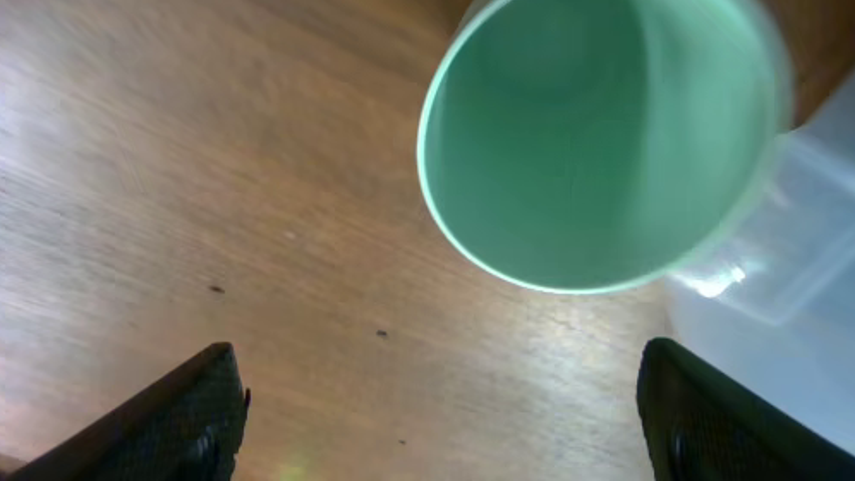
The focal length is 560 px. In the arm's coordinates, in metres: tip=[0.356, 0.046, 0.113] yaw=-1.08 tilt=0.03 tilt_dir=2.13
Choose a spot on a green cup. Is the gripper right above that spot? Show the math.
Green cup: pixel (606, 112)
Spot straight below the gripper: (447, 244)
Offset right in the picture ≈ 0.049 m
Offset up in the picture ≈ 0.010 m
Picture right, in the arm's axes = (cos(yaw), sin(yaw)) = (cos(-1.08), sin(-1.08)) = (0.471, -0.882)
Picture up, in the arm's axes = (-sin(yaw), cos(yaw)) = (0.882, 0.471)
Move = offset right × picture right + offset up × picture up = 0.049 × (0.471, -0.882) + 0.010 × (0.882, 0.471) = (0.032, -0.039) m
Target = tip + move = (0.356, 0.046) + (0.032, -0.039) = (0.388, 0.007) m
Length of the move = √(0.032² + (-0.039)²) = 0.050 m
Lined up (within 0.02 m)? 0.050 ≥ 0.02, so no
